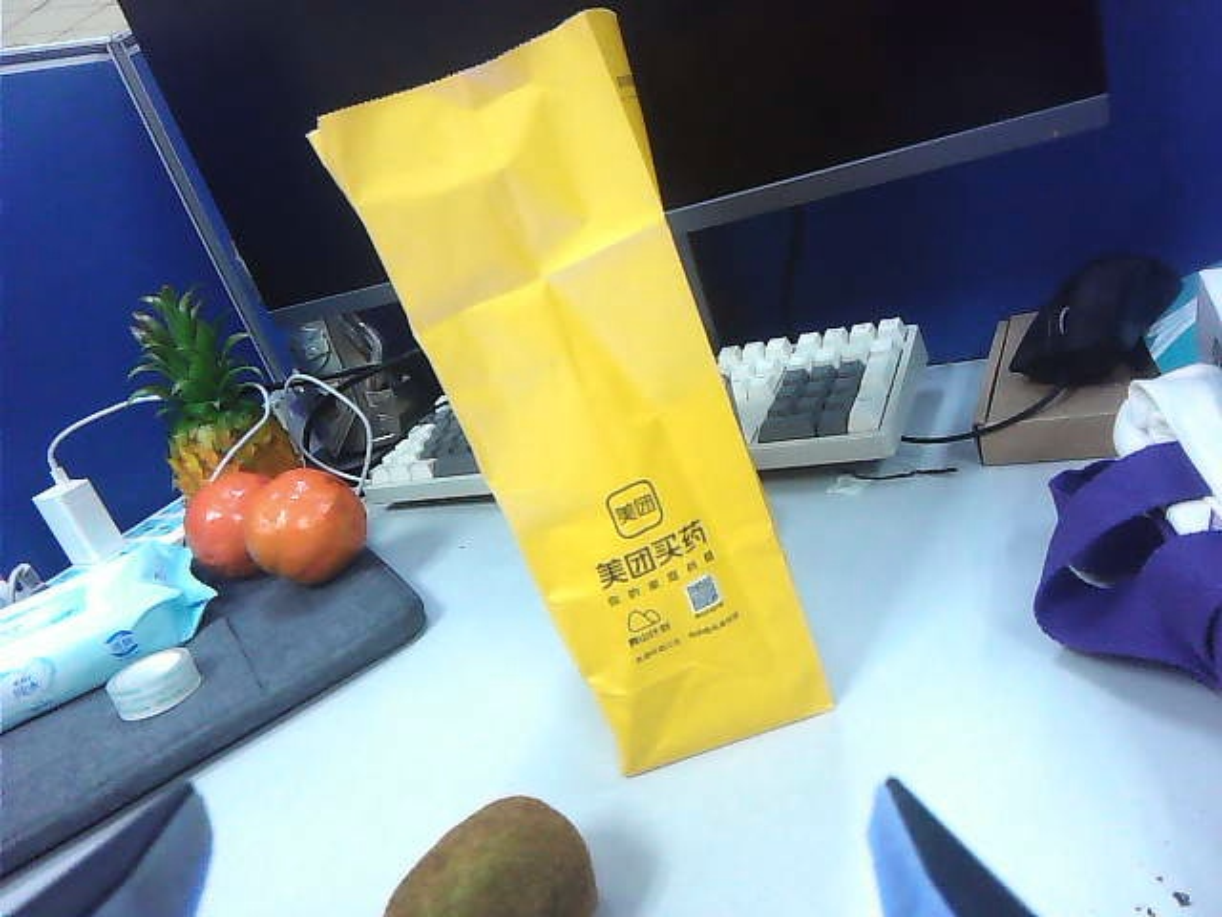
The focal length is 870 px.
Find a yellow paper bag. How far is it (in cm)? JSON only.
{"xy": [499, 180], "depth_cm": 28.4}
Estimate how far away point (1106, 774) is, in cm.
29.9
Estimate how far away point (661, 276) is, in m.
0.303
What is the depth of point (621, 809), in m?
0.354
